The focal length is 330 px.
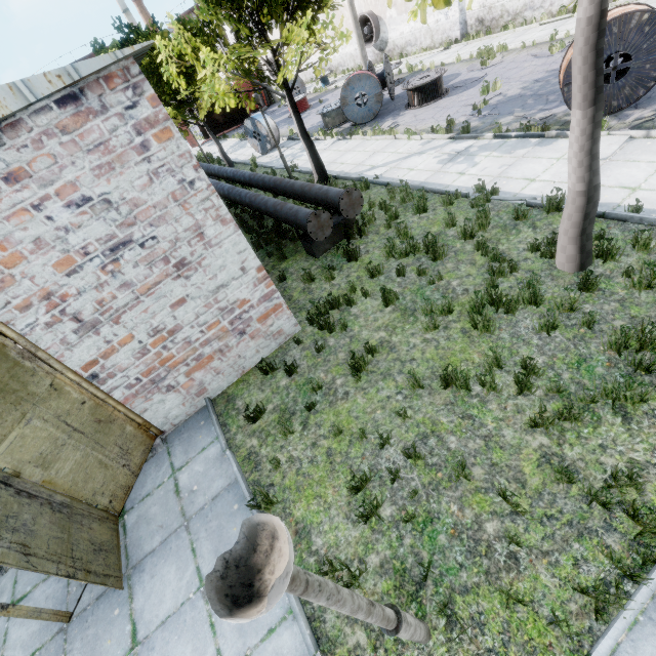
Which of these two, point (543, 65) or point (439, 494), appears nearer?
point (439, 494)

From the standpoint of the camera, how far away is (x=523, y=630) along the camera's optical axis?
9.92ft

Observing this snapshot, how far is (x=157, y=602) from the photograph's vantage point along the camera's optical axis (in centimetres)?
441

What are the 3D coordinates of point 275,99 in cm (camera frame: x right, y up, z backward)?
(-564, 2438, -3506)

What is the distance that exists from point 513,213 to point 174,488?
868cm

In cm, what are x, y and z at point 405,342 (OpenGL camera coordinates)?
(139, -27, -588)

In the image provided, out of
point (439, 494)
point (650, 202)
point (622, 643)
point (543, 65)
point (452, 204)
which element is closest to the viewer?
point (622, 643)

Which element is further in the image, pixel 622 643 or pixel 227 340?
pixel 227 340

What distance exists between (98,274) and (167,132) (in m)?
2.24

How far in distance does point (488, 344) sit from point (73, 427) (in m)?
6.62

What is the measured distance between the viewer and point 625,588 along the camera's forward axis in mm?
2969

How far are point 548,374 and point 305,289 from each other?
5.43 meters

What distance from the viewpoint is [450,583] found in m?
3.44

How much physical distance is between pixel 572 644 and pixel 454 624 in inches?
38.3

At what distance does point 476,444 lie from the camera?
14.0ft

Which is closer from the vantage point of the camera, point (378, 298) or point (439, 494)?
point (439, 494)

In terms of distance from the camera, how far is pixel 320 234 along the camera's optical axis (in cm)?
823

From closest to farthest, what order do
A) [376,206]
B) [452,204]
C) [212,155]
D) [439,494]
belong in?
1. [439,494]
2. [452,204]
3. [376,206]
4. [212,155]

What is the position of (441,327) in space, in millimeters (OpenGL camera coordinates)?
(2008, 9, -5816)

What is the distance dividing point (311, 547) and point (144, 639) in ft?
7.92

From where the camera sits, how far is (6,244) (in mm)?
4137

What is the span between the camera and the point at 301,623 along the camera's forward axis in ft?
11.7

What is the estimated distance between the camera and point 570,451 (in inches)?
151
